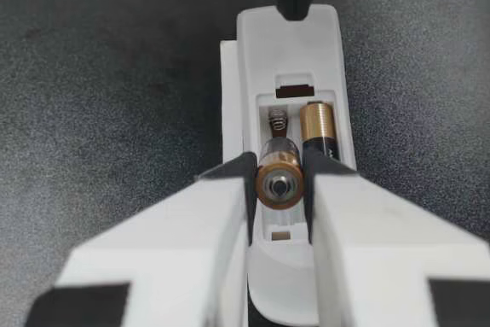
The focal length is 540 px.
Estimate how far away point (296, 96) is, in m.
0.223
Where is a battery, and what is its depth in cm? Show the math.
Position in the image: (317, 120)
Edges: (302, 133), (335, 129)
Size in pixels = sqrt((335 - 302)**2 + (133 - 129)**2) = 33 px
Physical size ~ 1.3 cm
Depth = focal length * physical size / size in pixels = 540 * 1.3 / 33 = 21.3 cm
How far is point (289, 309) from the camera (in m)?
0.197
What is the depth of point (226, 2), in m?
0.274
